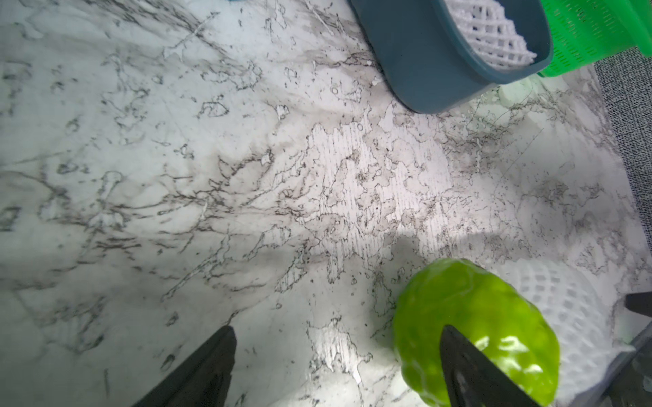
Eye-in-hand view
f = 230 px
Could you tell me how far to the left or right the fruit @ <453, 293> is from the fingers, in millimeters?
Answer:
Right: 57 millimeters
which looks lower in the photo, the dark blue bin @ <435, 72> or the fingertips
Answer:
The fingertips
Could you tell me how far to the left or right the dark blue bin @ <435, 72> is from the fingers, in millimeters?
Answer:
Right: 68 millimeters
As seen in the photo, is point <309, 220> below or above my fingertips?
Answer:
Above
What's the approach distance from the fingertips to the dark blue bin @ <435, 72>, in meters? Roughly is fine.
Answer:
~0.11 meters
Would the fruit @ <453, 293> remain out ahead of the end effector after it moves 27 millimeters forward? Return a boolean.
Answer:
False
